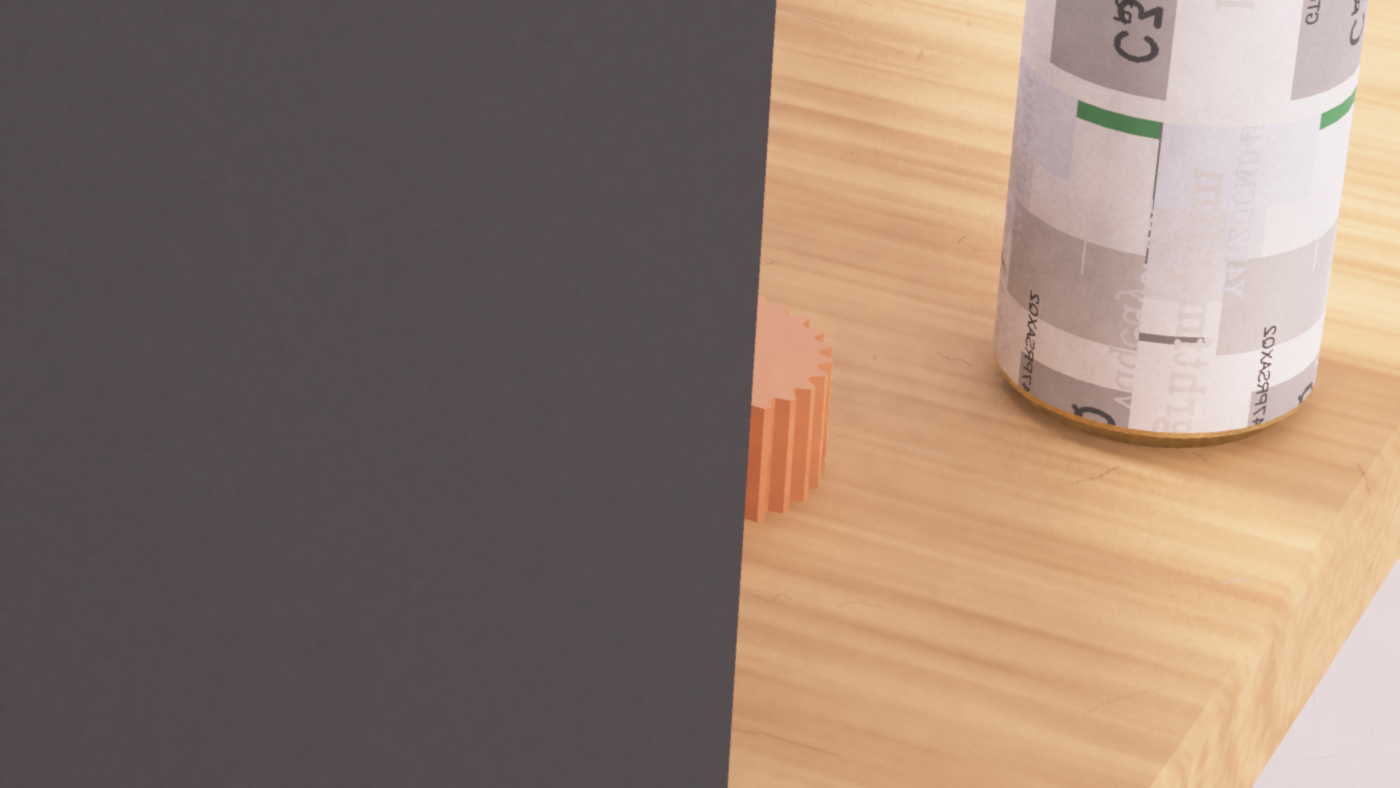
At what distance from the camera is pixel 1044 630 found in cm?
54.5

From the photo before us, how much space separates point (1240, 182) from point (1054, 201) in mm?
30

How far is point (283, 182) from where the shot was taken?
329 millimetres

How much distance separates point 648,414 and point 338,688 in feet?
0.13

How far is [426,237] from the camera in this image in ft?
1.09

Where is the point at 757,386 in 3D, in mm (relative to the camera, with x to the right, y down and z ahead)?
(9, -1, 566)

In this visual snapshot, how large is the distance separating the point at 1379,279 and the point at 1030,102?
10.2 cm

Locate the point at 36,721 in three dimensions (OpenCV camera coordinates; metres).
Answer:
(-0.063, 0.031, 0.352)

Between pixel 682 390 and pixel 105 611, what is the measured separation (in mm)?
58

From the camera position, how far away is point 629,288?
339mm

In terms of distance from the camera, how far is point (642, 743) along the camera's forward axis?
0.36m

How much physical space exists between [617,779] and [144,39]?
9.0cm

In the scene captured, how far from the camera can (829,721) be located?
1.707ft

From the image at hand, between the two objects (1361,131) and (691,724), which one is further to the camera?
(1361,131)

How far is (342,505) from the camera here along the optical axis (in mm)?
345

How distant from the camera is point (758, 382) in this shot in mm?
568

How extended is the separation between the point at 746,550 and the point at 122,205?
9.60 inches

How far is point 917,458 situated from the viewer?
1.935 ft

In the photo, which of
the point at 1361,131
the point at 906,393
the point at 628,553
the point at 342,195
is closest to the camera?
the point at 342,195

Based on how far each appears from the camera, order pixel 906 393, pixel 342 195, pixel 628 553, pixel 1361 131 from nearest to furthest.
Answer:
pixel 342 195 < pixel 628 553 < pixel 906 393 < pixel 1361 131

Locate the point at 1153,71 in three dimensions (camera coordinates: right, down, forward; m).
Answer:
(0.069, -0.049, 0.564)

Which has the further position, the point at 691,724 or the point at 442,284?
the point at 691,724
